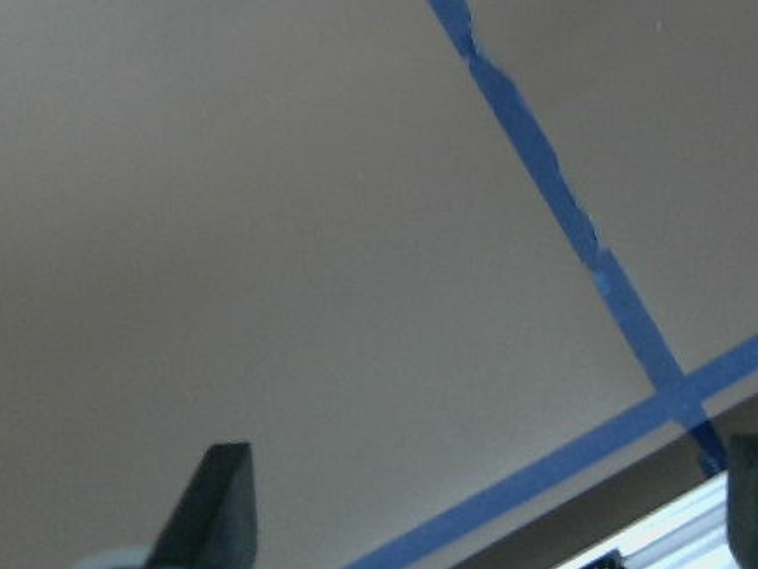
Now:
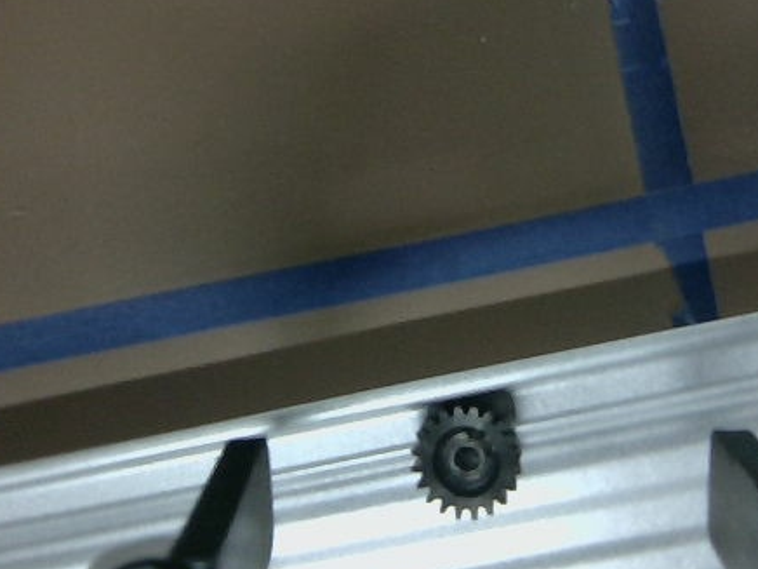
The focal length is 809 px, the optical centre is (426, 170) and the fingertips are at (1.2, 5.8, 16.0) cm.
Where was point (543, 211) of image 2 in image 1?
[596, 423]
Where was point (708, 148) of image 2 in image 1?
[687, 350]
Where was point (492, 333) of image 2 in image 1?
[593, 510]
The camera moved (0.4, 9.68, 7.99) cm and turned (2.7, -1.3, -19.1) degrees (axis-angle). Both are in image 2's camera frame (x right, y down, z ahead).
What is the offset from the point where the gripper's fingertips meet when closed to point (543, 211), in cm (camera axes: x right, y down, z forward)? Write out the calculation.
Same point in image 1: (596, 423)
Lens distortion: small
Without the rotation = (596, 423) rotated by (-2.7, 1.3, 19.1) degrees = (517, 512)
Shift in y = 512 - 211 = 301 px
Pixels from centre = 512 - 170 = 342 px
Depth = (focal length * move down - pixels from centre * move ahead) / shift = (809 * 9.68 - 342 * 7.99) / 301 = (7831.12 - 2732.58) / 301 = 5098.54 / 301 = 16.9 cm
Right of the camera = (x - centre x) * depth / focal length = (543 - 426) * 16.9 / 809 = 2.4 cm
Down from the camera = (y - centre y) * depth / focal length = (211 - 170) * 16.9 / 809 = 0.9 cm
Offset = (right, down, depth) - fingertips = (2.4, 0.9, 16.9) - (1.2, 5.8, 16.0) = (1.2, -4.9, 0.9) cm
Between the fingers? no
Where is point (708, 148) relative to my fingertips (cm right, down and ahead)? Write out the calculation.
Same point in image 1: (687, 350)
Lens distortion: small
Without the rotation = (687, 350) rotated by (-2.7, 1.3, 19.1) degrees = (629, 472)
Shift in y = 472 - 148 = 324 px
Pixels from centre = 472 - 170 = 302 px
Depth = (focal length * move down - pixels from centre * move ahead) / shift = (809 * 9.68 - 302 * 7.99) / 324 = (7831.12 - 2412.98) / 324 = 5418.14 / 324 = 16.7 cm
Right of the camera = (x - centre x) * depth / focal length = (708 - 426) * 16.7 / 809 = 5.8 cm
Down from the camera = (y - centre y) * depth / focal length = (148 - 170) * 16.7 / 809 = -0.5 cm
Offset = (right, down, depth) - fingertips = (5.8, -0.5, 16.7) - (1.2, 5.8, 16.0) = (4.6, -6.3, 0.7) cm
Between the fingers? no
